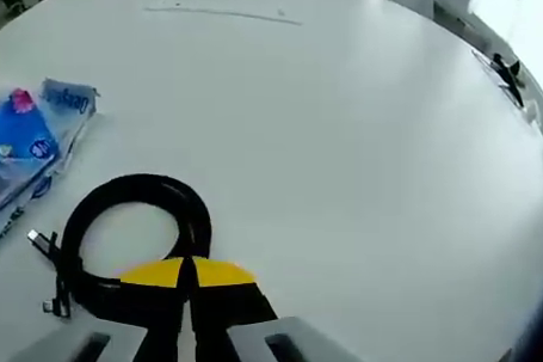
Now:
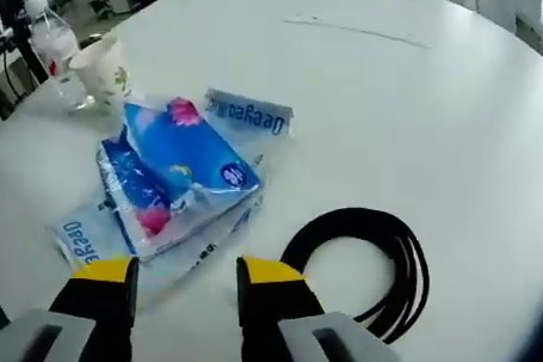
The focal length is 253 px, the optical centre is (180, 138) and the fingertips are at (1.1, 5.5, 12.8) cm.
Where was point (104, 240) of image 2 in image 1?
out of view
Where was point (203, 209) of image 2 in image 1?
[13, 178]
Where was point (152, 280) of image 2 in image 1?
out of view
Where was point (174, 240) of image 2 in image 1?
out of view
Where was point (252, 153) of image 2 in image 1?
[60, 130]
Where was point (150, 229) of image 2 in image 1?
out of view
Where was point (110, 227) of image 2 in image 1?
out of view
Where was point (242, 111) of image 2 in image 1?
[61, 95]
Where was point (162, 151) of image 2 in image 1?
out of view
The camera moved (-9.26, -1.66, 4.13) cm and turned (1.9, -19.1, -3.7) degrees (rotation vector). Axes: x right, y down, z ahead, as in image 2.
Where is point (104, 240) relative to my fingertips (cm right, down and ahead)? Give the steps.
Same point in image 1: out of view, so can't triangulate
Depth ~ 18.2 cm
Right of the camera ~ -6.1 cm
Down from the camera ~ 8.1 cm
From the fingertips = (right, down, depth) - fingertips = (-6.1, 8.1, 18.2) - (1.1, 5.5, 12.8) = (-7.2, 2.6, 5.4) cm
Between the fingers? no
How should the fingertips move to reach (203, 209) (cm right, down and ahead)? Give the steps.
Same point in image 1: (13, 178)
Lens distortion: too large to triangulate
Depth ~ 15.9 cm
Right of the camera = (x - centre x) * depth / focal length = (203 - 180) * 15.9 / 253 = 1.4 cm
Down from the camera = (y - centre y) * depth / focal length = (209 - 138) * 15.9 / 253 = 4.5 cm
From the fingertips = (right, down, depth) - fingertips = (1.4, 4.5, 15.9) - (1.1, 5.5, 12.8) = (0.3, -1.0, 3.1) cm
Between the fingers? no
